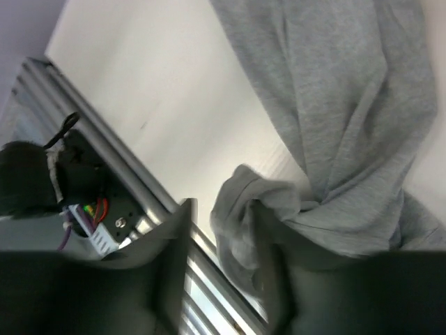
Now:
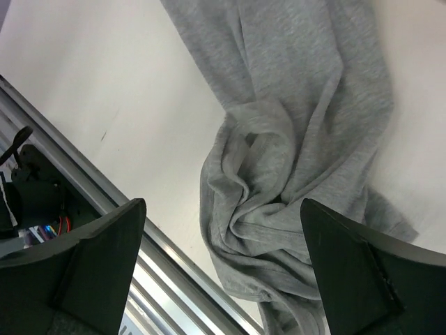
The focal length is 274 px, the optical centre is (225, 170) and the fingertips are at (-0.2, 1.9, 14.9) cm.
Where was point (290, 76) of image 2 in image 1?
[331, 76]
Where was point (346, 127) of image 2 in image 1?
[385, 129]
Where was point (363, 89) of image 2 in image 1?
[406, 92]
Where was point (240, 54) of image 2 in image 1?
[282, 52]
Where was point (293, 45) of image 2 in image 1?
[336, 45]
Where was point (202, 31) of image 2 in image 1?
[246, 29]
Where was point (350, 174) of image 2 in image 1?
[390, 176]
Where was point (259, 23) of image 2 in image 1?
[304, 22]
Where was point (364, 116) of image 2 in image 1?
[405, 119]
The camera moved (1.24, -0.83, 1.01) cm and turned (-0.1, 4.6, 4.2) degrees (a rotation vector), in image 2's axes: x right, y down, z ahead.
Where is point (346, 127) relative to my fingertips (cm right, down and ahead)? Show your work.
Same point in image 1: (385, 129)
Lens distortion: small
Without the rotation = (385, 129) rotated by (0.1, -4.6, -4.2) degrees = (354, 120)
Disparity in x = 354 - 346 = 8 px, too small to triangulate
Estimated depth ~ 23.6 cm
Right of the camera = (x - centre x) * depth / focal length = (346 - 225) * 23.6 / 274 = 10.4 cm
Down from the camera = (y - centre y) * depth / focal length = (127 - 170) * 23.6 / 274 = -3.7 cm
Offset = (right, down, depth) - fingertips = (10.4, -3.7, 23.6) - (-0.2, 1.9, 14.9) = (10.6, -5.6, 8.7) cm
Between the fingers? no
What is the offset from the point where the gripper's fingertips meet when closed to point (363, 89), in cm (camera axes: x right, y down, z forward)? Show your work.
Same point in image 1: (406, 92)
Lens distortion: small
Without the rotation = (406, 92) rotated by (0.1, -4.6, -4.2) degrees = (370, 83)
Disparity in x = 370 - 363 = 7 px, too small to triangulate
Estimated depth ~ 23.1 cm
Right of the camera = (x - centre x) * depth / focal length = (363 - 225) * 23.1 / 274 = 11.6 cm
Down from the camera = (y - centre y) * depth / focal length = (89 - 170) * 23.1 / 274 = -6.8 cm
Offset = (right, down, depth) - fingertips = (11.6, -6.8, 23.1) - (-0.2, 1.9, 14.9) = (11.8, -8.7, 8.2) cm
Between the fingers? no
